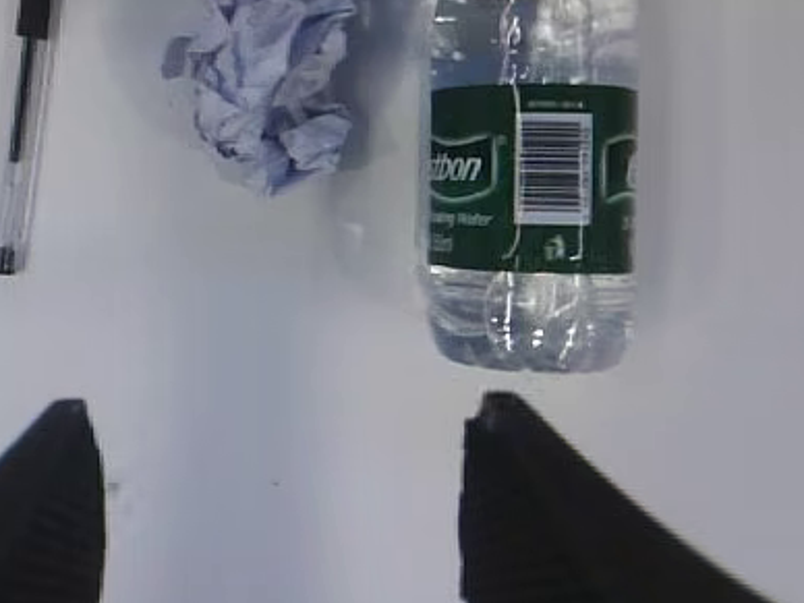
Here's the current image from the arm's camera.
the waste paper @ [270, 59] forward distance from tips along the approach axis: 0.185 metres
